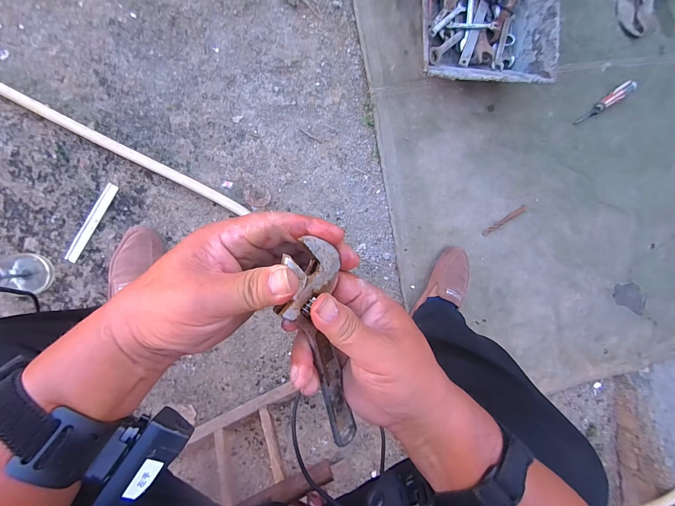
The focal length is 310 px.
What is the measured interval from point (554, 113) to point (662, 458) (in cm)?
92.4

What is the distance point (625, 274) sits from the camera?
83.3 centimetres

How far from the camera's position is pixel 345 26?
0.680 metres

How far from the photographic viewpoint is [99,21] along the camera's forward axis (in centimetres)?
59.9

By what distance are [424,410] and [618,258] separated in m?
0.932

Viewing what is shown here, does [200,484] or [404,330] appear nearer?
[404,330]

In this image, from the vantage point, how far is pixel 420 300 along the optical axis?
0.721m

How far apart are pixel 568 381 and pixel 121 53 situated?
130.4 cm

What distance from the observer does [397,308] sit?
0.225 metres

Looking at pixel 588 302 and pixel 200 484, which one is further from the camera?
pixel 588 302

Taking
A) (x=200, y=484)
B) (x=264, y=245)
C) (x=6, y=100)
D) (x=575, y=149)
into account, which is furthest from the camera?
(x=575, y=149)

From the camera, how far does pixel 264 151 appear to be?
2.231 ft

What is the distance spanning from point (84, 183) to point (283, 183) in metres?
0.398

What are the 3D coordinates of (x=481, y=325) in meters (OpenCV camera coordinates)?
(0.355, 0.179, 0.760)

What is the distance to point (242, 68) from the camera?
656 mm

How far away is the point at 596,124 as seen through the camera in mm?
784

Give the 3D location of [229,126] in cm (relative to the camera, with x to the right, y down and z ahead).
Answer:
(-23.2, -27.4, 66.3)

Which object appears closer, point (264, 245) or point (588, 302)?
point (264, 245)

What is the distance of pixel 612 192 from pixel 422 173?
51.3cm

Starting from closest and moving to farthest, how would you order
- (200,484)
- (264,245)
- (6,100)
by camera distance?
(264,245), (6,100), (200,484)

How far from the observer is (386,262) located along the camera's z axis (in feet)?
2.408

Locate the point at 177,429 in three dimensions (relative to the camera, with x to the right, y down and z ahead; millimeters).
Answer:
(-115, 126, 220)

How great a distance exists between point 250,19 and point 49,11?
366 mm
